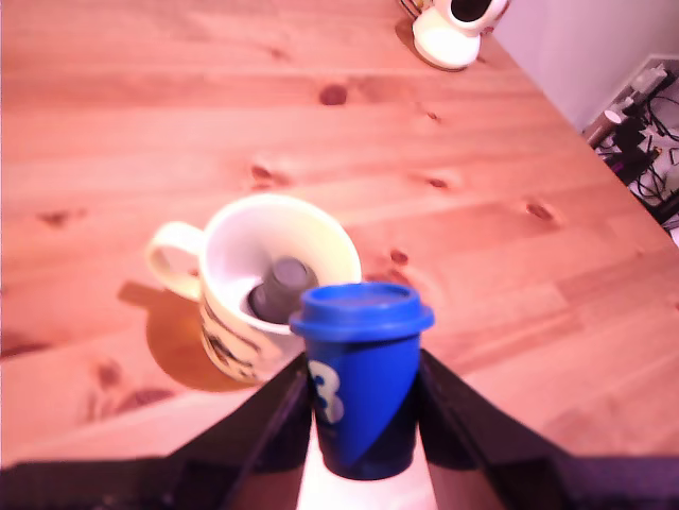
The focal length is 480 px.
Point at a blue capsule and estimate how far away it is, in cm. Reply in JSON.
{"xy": [363, 383], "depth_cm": 10.6}
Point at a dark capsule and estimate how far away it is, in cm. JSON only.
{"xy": [282, 288], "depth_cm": 27.2}
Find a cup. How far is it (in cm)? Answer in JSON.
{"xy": [257, 277], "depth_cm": 31.0}
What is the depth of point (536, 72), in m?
0.96
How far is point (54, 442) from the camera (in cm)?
23.8
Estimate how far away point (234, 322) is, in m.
0.22
